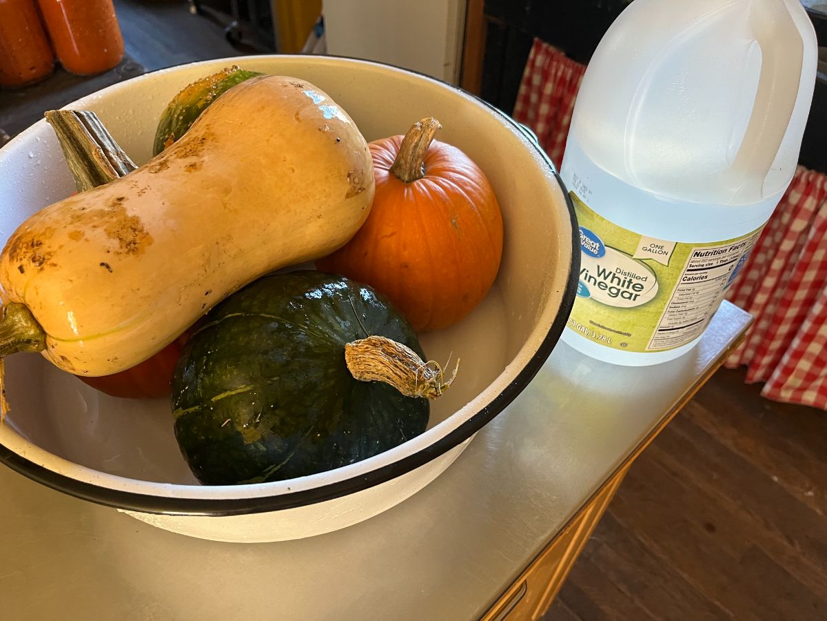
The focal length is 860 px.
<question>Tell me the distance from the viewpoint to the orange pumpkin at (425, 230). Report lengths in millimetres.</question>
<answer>Roughly 620 millimetres.</answer>
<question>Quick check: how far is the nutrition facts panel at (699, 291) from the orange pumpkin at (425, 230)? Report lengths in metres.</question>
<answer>Roughly 0.196 metres.</answer>
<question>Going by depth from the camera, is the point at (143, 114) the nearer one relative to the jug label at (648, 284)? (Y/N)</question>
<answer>N.</answer>
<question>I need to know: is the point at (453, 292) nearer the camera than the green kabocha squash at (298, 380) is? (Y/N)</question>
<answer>N.</answer>
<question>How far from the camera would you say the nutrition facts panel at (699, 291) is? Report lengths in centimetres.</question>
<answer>Roughly 58.9 centimetres.</answer>
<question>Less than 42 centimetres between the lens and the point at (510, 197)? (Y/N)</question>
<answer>N.</answer>
